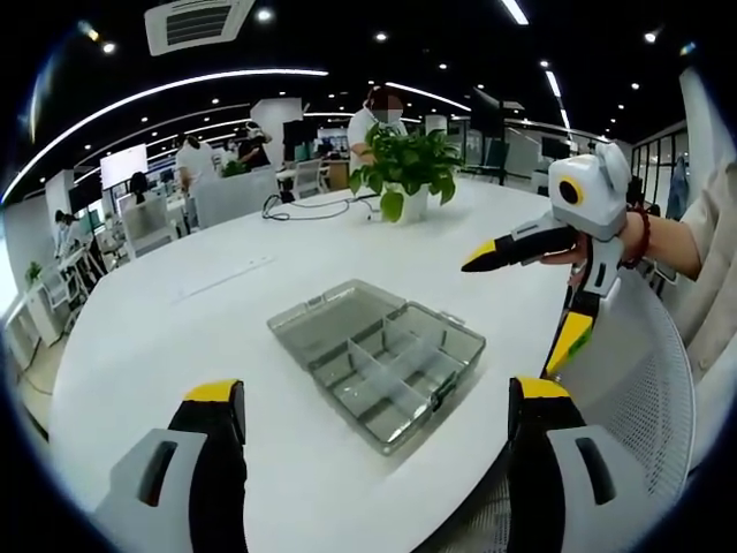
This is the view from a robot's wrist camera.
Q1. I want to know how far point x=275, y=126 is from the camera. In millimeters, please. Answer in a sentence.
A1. The camera sees point x=275, y=126 at a depth of 4323 mm.

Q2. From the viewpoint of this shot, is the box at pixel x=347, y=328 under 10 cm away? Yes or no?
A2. No.

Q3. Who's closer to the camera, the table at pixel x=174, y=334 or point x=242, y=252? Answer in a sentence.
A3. Measured from the camera, the closer of the table at pixel x=174, y=334 and point x=242, y=252 is the table at pixel x=174, y=334.

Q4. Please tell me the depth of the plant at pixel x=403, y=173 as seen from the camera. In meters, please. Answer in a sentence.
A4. Along the camera's viewing axis, the plant at pixel x=403, y=173 is 0.647 m out.

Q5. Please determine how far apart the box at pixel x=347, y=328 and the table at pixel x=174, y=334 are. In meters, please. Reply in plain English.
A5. Straight-line distance, the box at pixel x=347, y=328 to the table at pixel x=174, y=334: 0.319 m.

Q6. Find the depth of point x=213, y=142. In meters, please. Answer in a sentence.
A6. Point x=213, y=142 sits 4.236 m from the camera.

